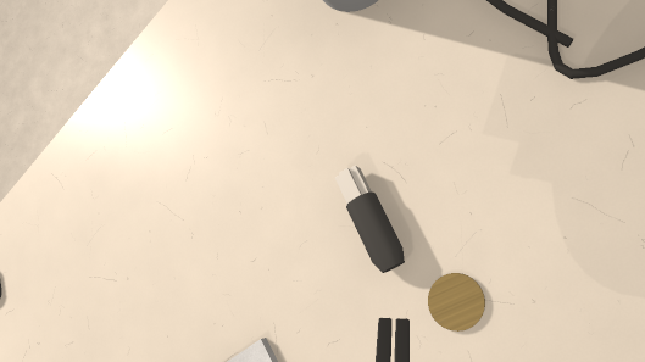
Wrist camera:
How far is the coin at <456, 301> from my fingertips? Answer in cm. 7.8
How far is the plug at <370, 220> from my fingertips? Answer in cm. 8.3
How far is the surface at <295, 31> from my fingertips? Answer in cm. 18.1
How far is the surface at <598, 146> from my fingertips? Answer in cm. 12.4
